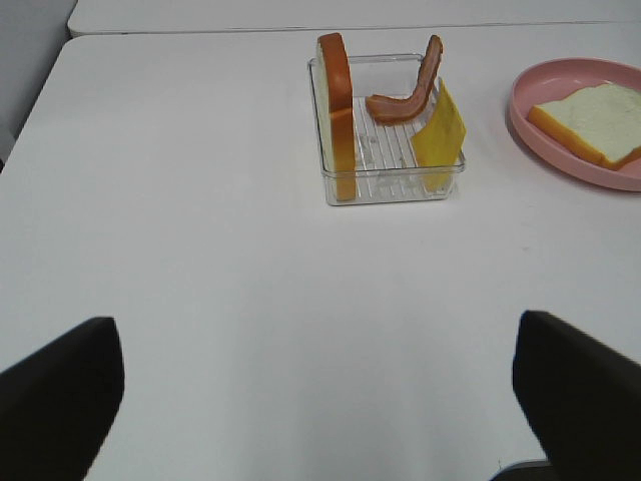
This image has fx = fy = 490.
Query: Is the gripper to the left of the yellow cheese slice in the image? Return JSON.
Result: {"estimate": true}
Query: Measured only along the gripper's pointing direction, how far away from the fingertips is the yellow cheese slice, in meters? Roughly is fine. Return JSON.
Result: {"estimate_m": 0.39}
